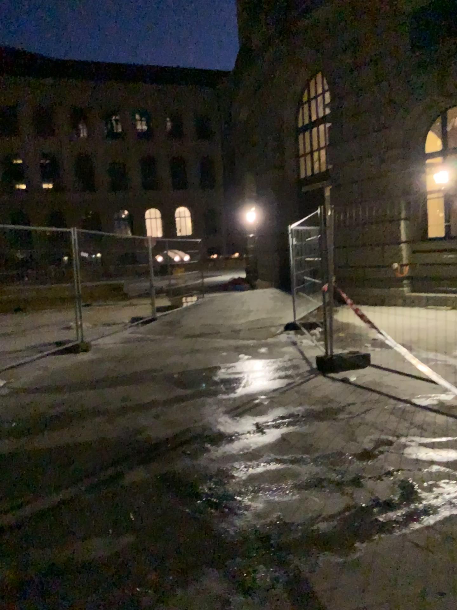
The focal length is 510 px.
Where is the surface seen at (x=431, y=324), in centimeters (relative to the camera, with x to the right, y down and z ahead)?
(192, 24, 479)

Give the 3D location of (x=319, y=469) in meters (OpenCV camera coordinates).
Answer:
(0.59, 1.11, 3.29)

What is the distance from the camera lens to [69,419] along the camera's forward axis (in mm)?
4469

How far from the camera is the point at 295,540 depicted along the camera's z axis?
2.50 meters

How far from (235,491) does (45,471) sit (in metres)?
1.33

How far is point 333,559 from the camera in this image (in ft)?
7.66

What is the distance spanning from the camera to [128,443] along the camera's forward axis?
3.89 metres

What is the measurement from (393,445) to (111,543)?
2.06 m

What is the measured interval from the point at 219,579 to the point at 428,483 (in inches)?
57.9

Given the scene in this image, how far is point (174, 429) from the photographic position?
13.7 feet

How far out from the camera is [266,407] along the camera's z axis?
15.1ft

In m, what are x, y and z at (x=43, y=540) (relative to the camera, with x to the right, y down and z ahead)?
(-0.94, 1.23, 2.57)

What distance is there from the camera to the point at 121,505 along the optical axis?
2926 millimetres

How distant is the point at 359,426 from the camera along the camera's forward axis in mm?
4000

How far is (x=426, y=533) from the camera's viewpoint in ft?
8.23
